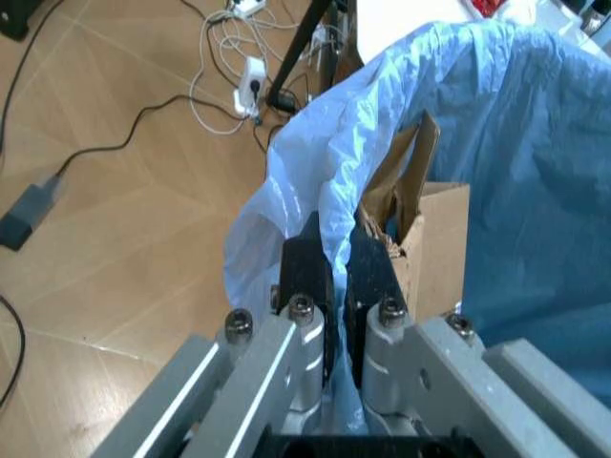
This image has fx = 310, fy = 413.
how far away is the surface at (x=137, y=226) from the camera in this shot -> Depth: 2.9 feet.
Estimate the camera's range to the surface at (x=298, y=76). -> That's 4.9 feet.
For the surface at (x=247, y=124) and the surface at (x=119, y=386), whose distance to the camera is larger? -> That would be the surface at (x=247, y=124).
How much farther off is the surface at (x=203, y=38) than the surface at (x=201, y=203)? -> That's about 1.0 feet.
